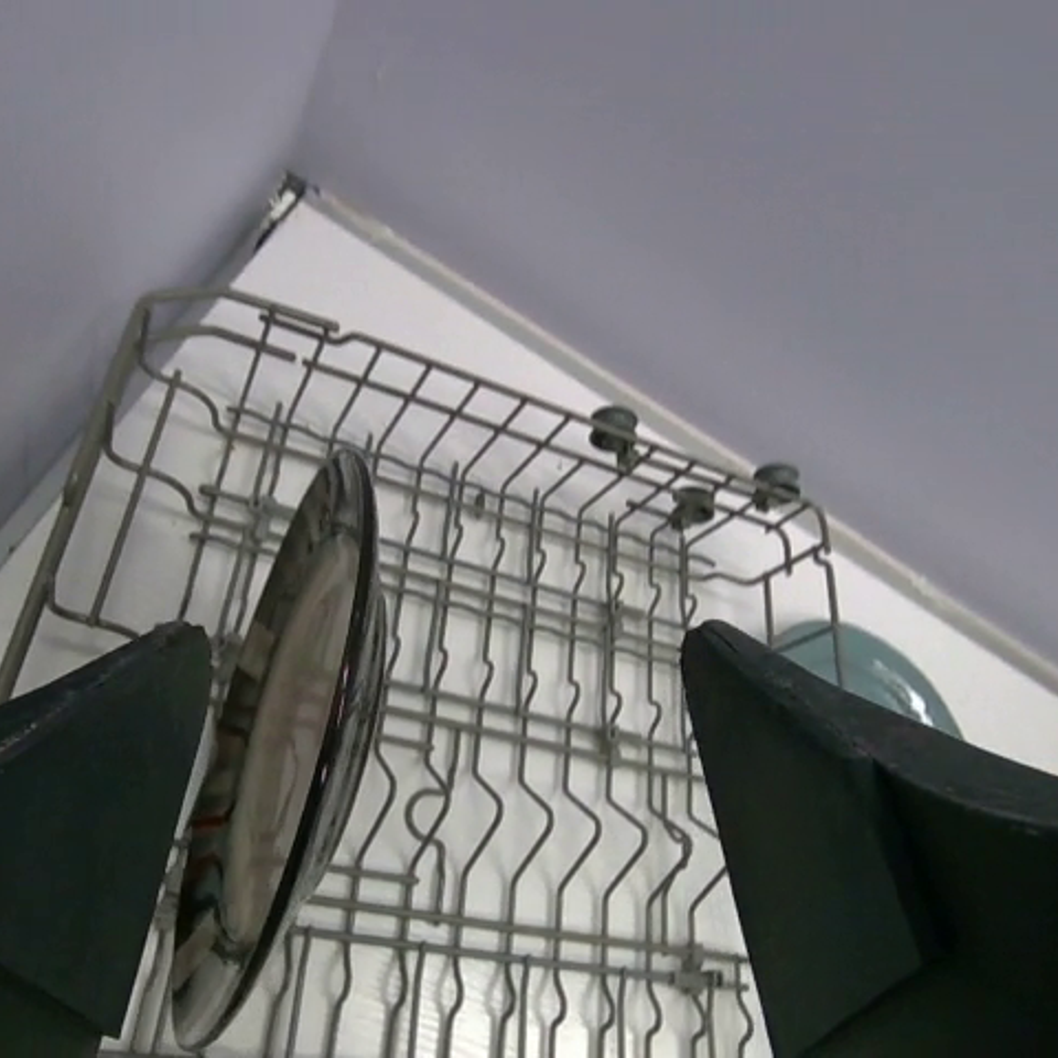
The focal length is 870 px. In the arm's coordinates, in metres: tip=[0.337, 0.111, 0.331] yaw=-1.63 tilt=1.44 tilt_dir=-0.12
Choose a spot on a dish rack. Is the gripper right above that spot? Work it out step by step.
Dish rack: at (525, 898)
Where the gripper would land: (295, 783)
Error right in the image ≈ 0.179 m
Error up in the image ≈ 0.009 m (measured parallel to the ground, though from here the point appears below the landing spot)
Image right, in the arm's axes = (cos(yaw), sin(yaw)) = (cos(-1.63), sin(-1.63)) = (-0.059, -0.998)
Image up, in the arm's axes = (-sin(yaw), cos(yaw)) = (0.998, -0.059)
Move = error right * image right + error up * image up = 0.179 * (-0.059, -0.998) + 0.009 * (0.998, -0.059) = (-0.002, -0.179) m
Goal = tip + move = (0.337, 0.111) + (-0.002, -0.179) = (0.335, -0.068) m
Distance to move = sqrt((-0.002)^2 + (-0.179)^2) = 0.179 m
Lined up (within 0.02 m)? 0.179 >= 0.02, so no
